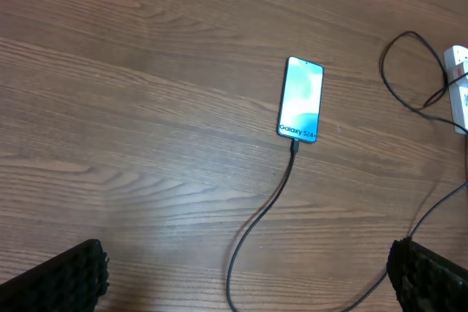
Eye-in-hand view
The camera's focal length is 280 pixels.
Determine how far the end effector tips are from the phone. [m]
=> 0.443
